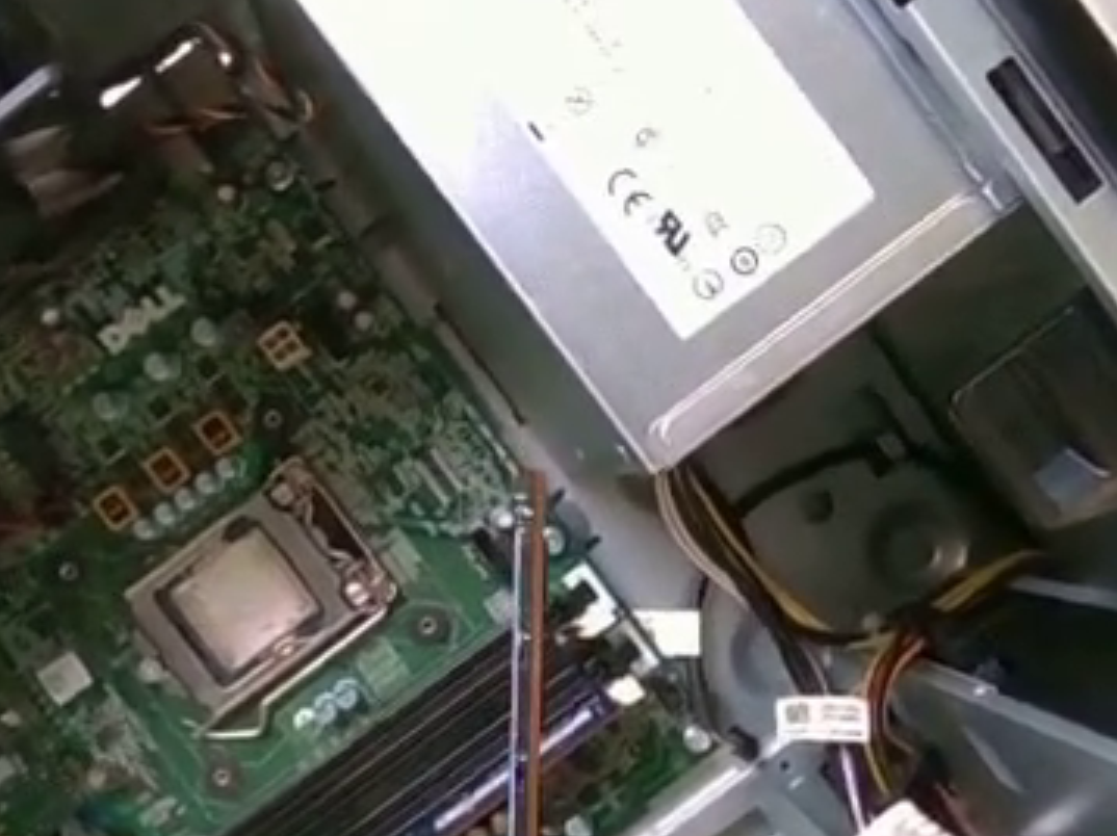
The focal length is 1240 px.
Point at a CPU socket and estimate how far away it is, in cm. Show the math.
Location: (282, 581)
Opposite edges: (173, 670), (353, 525)
Span in the image = √((353 - 173)² + (670 - 525)²) = 231 px
True span ≈ 6.7 cm
Depth = focal length · true span / span in the image = 1240 · 6.7 / 231 = 36.0 cm
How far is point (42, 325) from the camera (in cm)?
35.9
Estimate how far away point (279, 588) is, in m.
0.357
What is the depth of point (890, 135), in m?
0.215
